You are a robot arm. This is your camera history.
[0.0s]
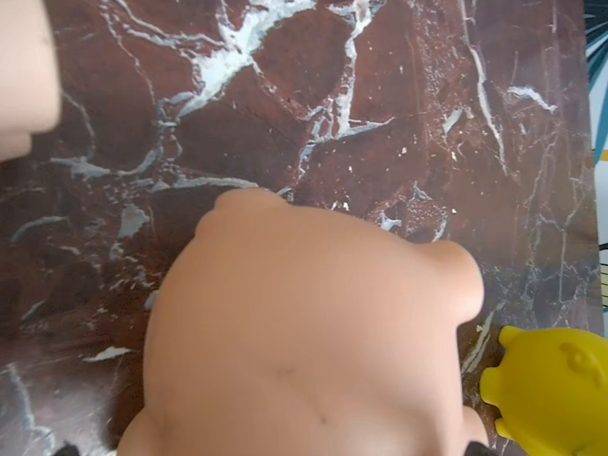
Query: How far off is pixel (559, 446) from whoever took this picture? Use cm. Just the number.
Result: 29.7
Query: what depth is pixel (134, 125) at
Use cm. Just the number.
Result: 15.0
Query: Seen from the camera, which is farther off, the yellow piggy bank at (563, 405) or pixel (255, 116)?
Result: yellow piggy bank at (563, 405)
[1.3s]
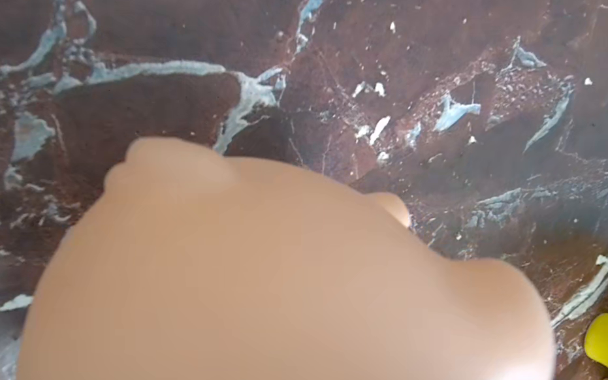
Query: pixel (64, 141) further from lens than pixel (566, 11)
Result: nope
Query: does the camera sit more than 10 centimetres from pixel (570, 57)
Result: yep
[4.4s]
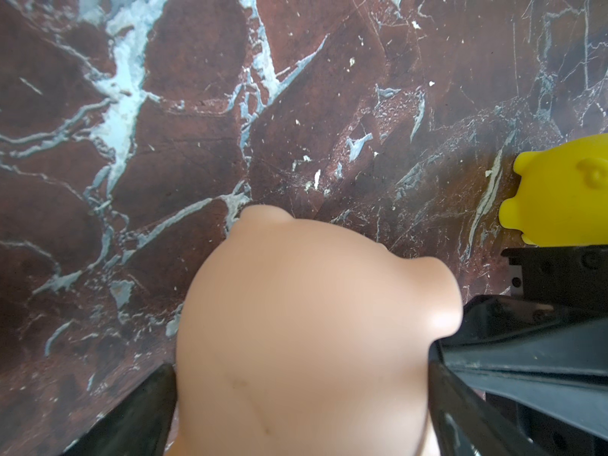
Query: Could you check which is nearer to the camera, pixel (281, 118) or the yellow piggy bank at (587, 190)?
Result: pixel (281, 118)
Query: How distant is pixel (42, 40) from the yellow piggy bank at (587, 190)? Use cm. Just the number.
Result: 33.9
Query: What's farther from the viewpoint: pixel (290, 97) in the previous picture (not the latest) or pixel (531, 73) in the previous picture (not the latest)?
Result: pixel (531, 73) in the previous picture (not the latest)
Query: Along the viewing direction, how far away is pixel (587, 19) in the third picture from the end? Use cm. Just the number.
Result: 58.5
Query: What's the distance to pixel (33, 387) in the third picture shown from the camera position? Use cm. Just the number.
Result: 12.0
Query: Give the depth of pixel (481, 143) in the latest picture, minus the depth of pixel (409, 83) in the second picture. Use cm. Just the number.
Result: 4.9
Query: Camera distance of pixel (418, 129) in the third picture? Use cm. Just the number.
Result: 20.3
